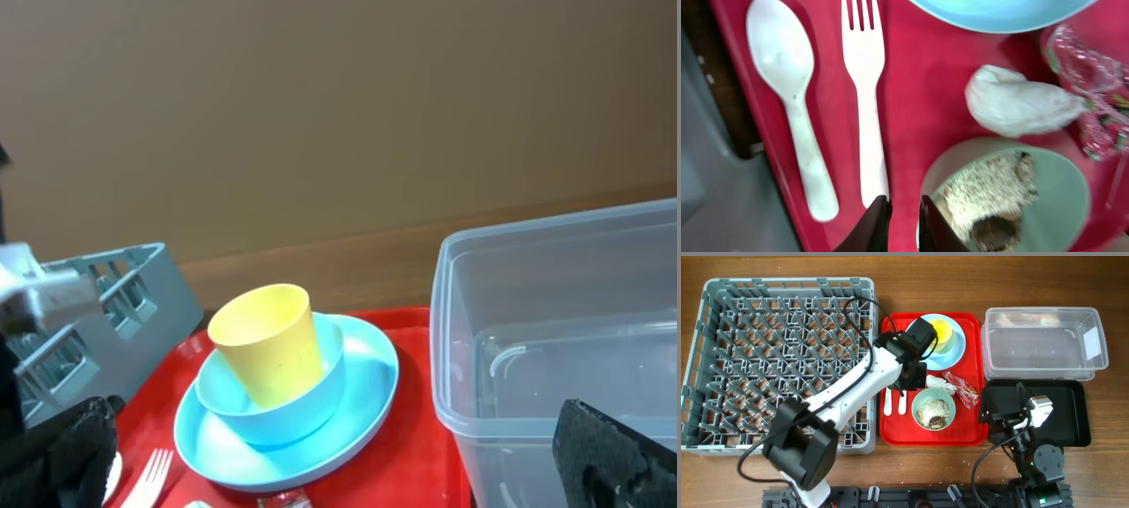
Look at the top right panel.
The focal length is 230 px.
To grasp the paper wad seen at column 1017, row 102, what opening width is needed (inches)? 1.4 inches
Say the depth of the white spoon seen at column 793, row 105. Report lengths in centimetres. I'd estimate 14.1 centimetres.
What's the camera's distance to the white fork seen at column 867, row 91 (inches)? Estimated at 6.0 inches.
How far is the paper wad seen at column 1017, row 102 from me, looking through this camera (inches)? Estimated at 5.2 inches.
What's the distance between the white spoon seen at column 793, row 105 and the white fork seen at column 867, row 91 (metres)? They're about 0.047 metres apart.
